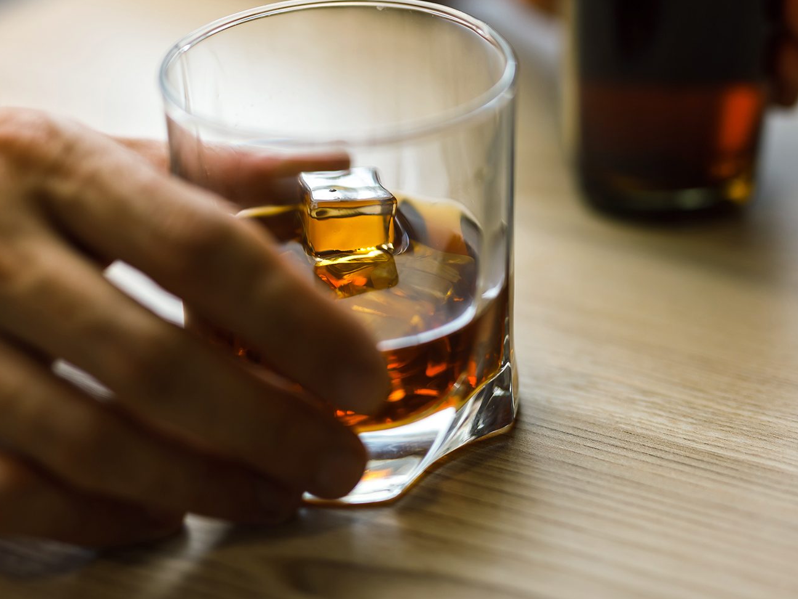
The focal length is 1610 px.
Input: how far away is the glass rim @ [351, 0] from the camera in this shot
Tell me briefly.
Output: 40.6cm, roughly.
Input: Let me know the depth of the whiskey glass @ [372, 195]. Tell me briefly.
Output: 38.4cm.
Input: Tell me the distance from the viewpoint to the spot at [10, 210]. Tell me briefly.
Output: Estimated at 35.7cm.
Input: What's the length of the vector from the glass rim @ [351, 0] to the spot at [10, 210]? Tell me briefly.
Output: Around 10.4cm.
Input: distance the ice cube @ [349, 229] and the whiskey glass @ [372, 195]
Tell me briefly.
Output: My estimate is 1.0cm.
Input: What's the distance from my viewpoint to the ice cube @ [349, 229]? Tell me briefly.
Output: Roughly 38.4cm from the viewpoint.
